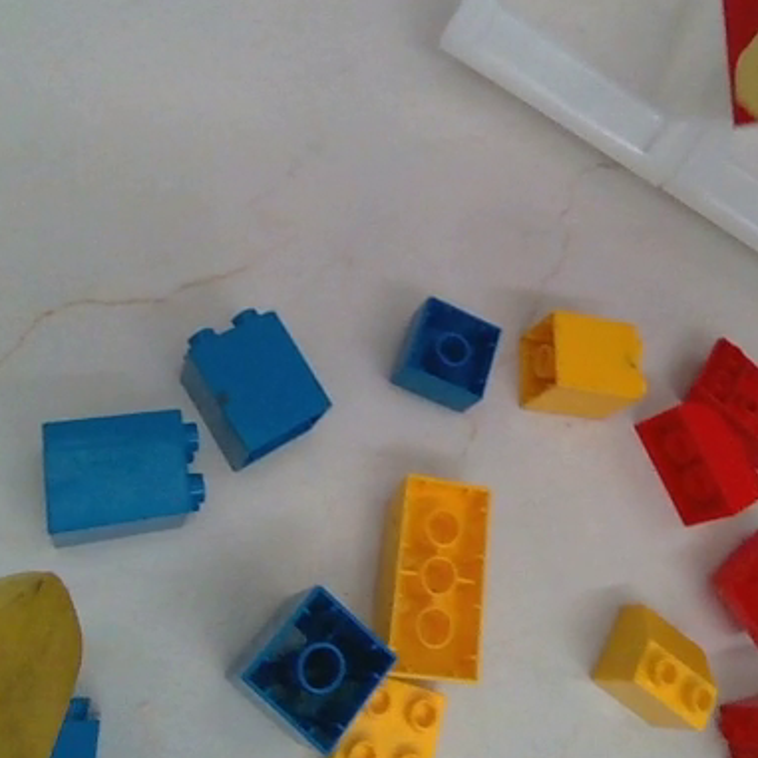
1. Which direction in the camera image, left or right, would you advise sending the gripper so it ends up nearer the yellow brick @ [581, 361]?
Right
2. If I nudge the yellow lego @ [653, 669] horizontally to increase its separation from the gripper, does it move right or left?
Right
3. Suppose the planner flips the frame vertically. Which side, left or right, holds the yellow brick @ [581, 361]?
Right
